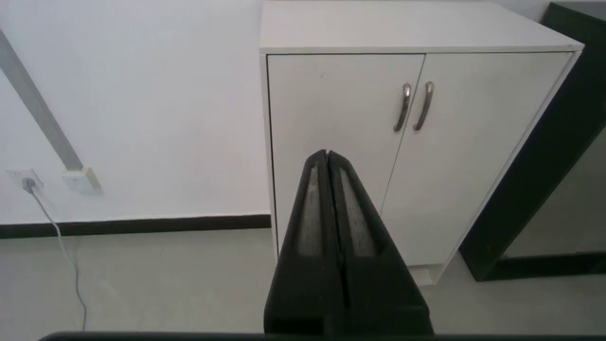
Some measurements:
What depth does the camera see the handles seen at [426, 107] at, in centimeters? I'd say 60 centimeters.
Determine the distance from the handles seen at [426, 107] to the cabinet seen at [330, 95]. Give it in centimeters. That's roughly 19 centimeters.
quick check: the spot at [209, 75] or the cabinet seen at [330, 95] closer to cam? The cabinet seen at [330, 95], by the look of it.
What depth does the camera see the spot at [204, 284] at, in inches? 43 inches, roughly.
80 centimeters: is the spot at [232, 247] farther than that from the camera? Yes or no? Yes.
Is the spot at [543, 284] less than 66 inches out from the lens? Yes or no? Yes.
